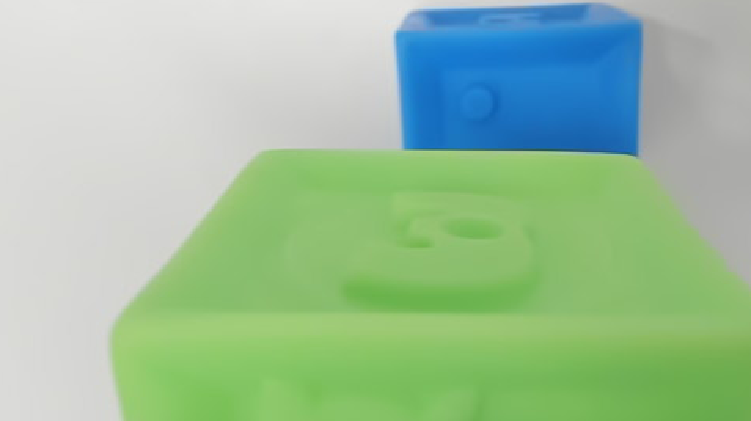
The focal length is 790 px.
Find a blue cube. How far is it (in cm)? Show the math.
Pixel: (536, 77)
Endpoints: (400, 73), (639, 79)
Apparent span = sqrt((639 - 400)^2 + (79 - 73)^2) = 239 px
Physical span: about 5.3 cm
Distance from the camera = focal length * physical span / apparent span = 790 * 5.3 / 239 = 17.5 cm
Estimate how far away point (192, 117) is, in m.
0.229
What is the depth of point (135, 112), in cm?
22.9
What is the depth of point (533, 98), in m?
0.177
